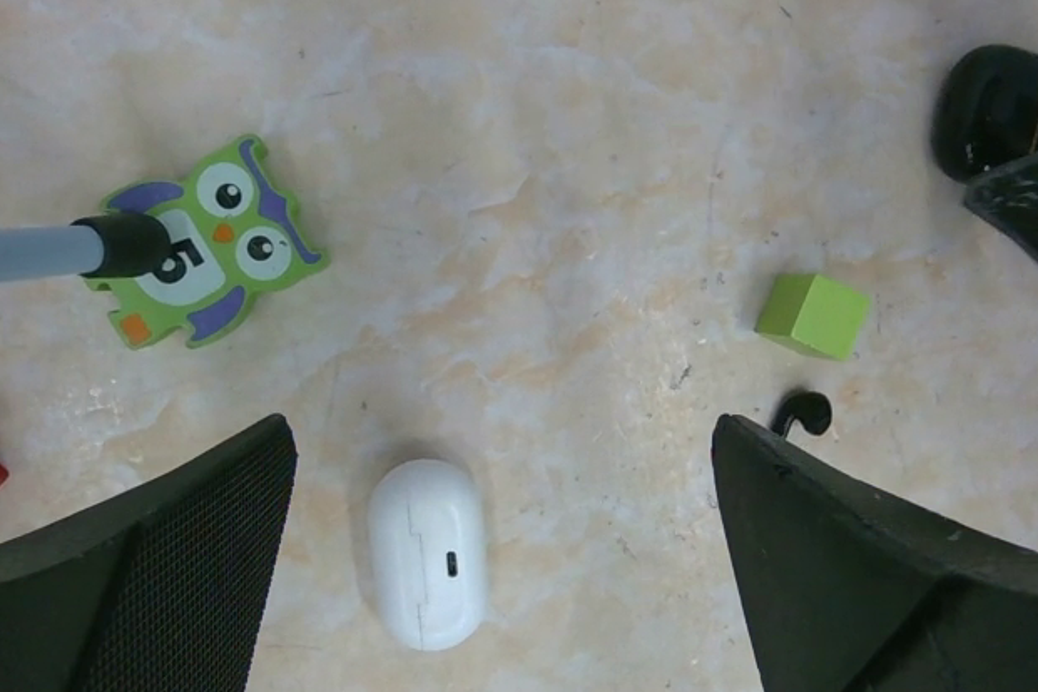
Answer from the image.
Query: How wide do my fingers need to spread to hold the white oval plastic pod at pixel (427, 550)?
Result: Probably around 3.9 cm.
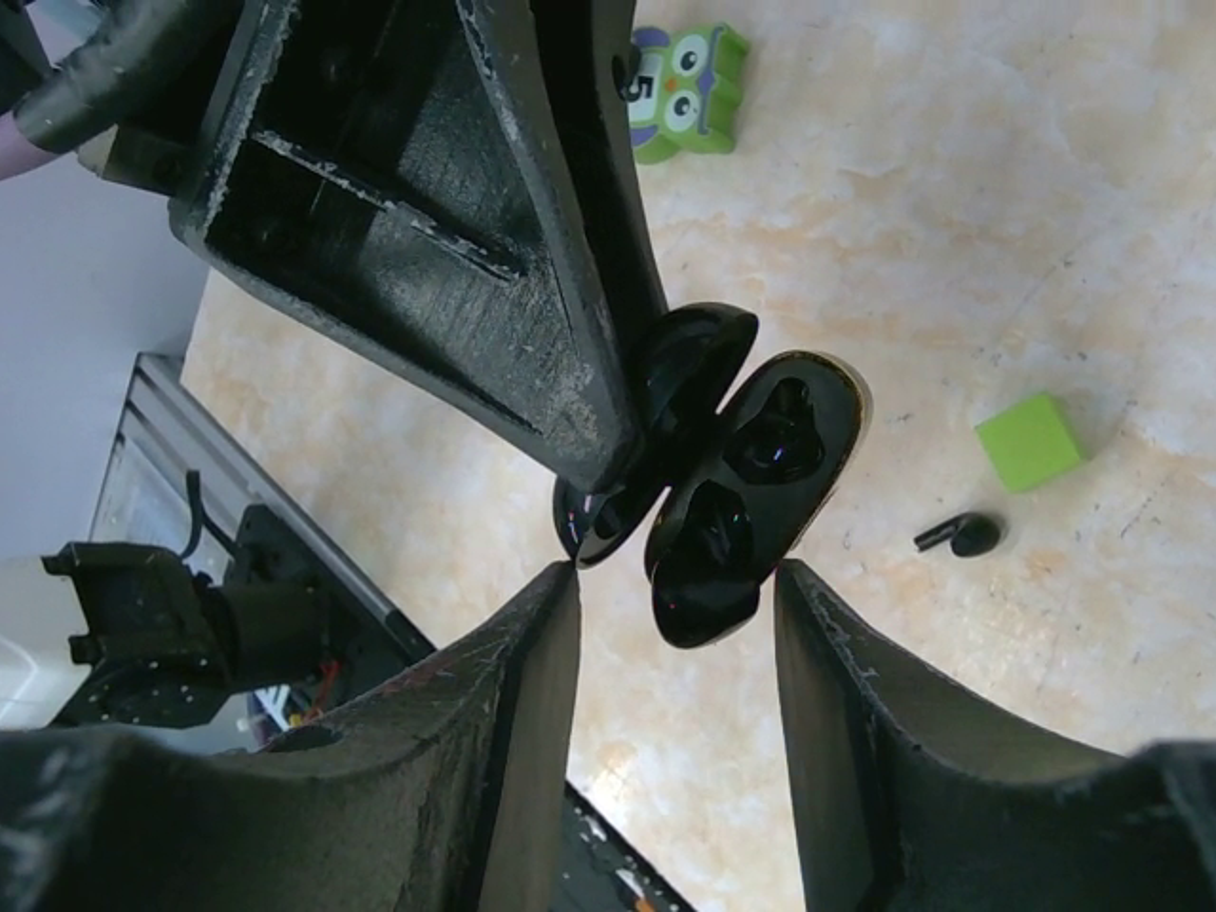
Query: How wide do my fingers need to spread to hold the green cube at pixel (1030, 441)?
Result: Probably around 2.6 cm.
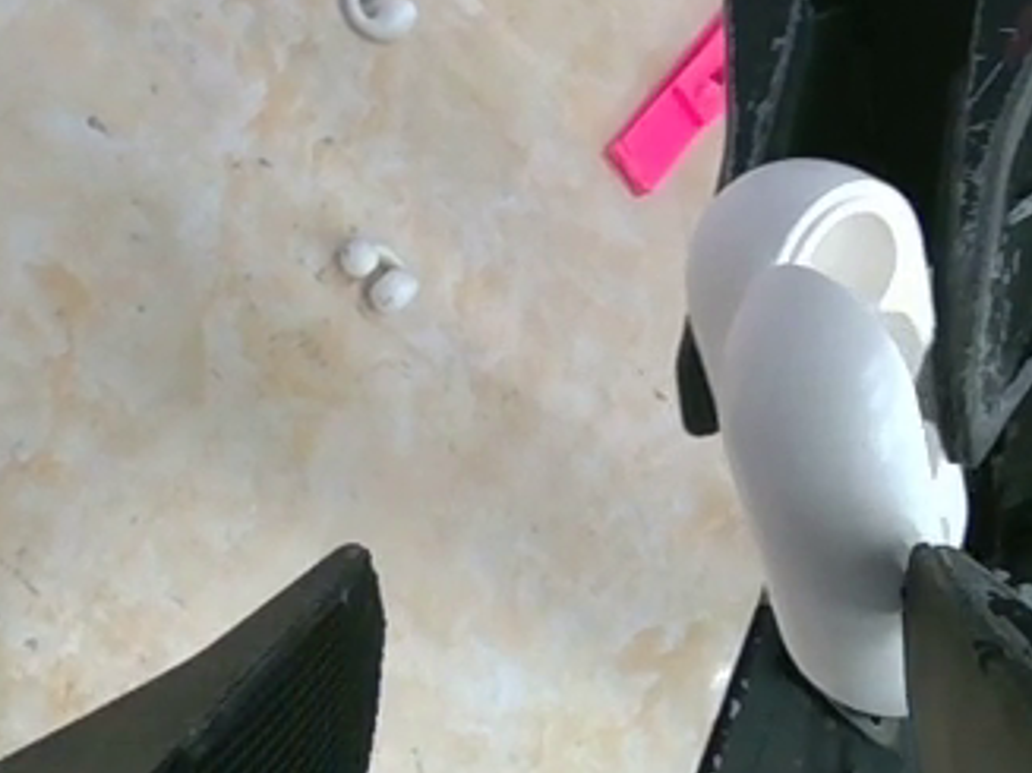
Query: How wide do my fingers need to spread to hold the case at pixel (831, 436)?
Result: Probably around 2.2 cm.
